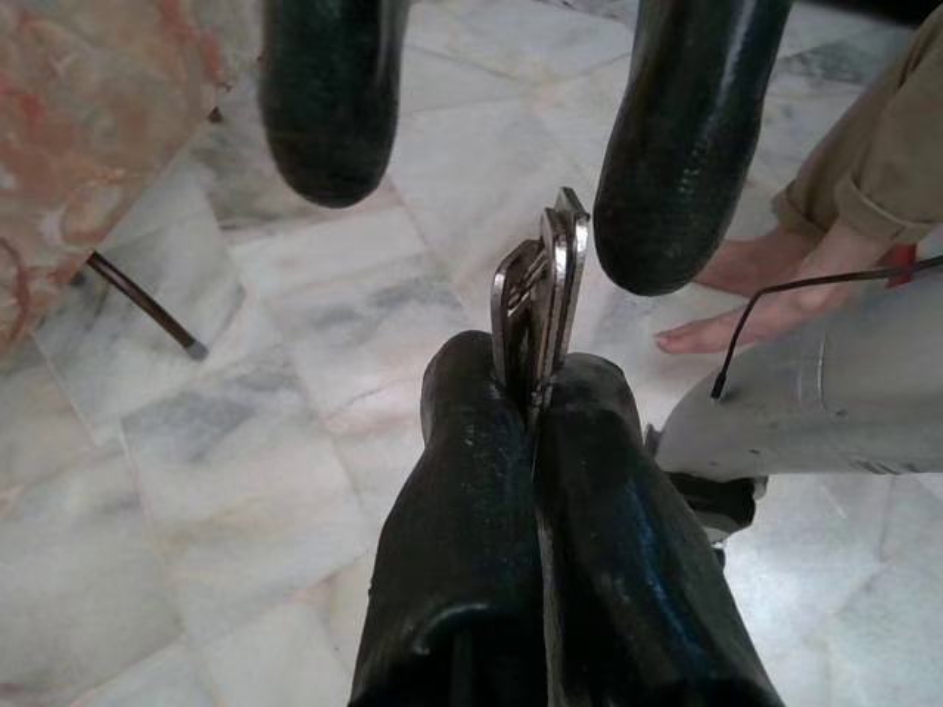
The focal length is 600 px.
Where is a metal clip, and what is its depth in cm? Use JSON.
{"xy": [535, 287], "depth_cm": 8.0}
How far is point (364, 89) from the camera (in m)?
0.075
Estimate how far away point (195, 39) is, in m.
0.802
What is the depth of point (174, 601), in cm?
80.7
